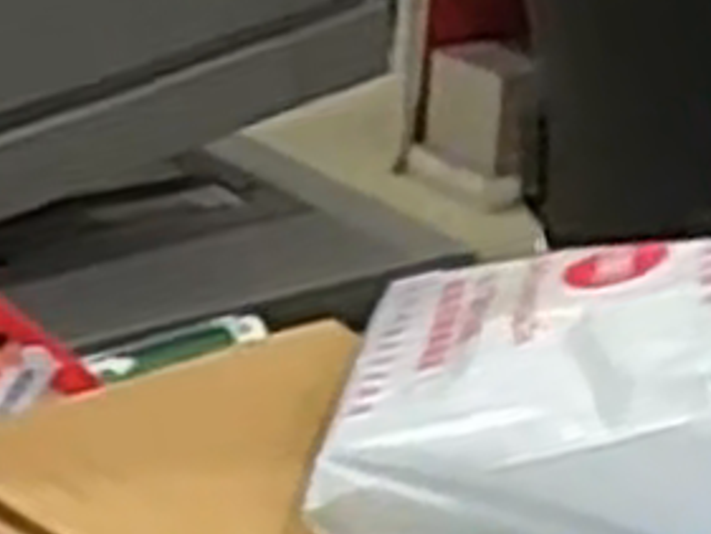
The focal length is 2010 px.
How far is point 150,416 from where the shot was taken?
111.9 cm

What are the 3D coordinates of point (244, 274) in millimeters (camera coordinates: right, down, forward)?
(-77, 5, 1388)

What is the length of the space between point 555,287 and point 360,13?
37.2cm

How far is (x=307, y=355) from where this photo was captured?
3.885 feet

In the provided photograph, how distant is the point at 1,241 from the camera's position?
1378 mm

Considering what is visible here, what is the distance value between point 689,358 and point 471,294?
0.206m

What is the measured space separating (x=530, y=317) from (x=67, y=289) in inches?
17.73

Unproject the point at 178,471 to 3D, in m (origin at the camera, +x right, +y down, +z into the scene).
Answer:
(-0.092, 0.107, 1.055)

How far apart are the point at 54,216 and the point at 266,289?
158 mm

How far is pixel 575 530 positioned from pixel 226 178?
22.40 inches

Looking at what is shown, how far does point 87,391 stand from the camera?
1134mm

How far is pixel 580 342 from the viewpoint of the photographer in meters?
0.983

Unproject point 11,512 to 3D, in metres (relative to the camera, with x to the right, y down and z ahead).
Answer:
(-0.170, 0.121, 1.001)

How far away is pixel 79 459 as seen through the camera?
42.07 inches

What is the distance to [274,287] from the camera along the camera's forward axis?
138.6 cm

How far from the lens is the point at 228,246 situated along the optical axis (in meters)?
1.395

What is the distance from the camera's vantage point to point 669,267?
3.406 feet
